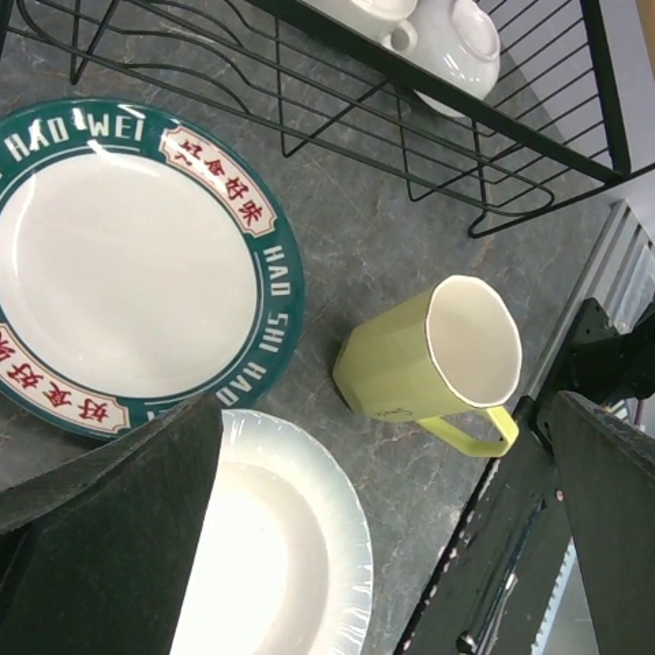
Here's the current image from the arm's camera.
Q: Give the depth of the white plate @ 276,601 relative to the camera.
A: 13.4 in
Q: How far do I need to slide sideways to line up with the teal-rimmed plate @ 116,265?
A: 6.1 in left
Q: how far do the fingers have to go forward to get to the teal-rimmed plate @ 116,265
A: 6.3 in
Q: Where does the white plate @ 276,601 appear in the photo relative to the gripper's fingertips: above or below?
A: Below
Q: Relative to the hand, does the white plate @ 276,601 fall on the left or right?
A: Left
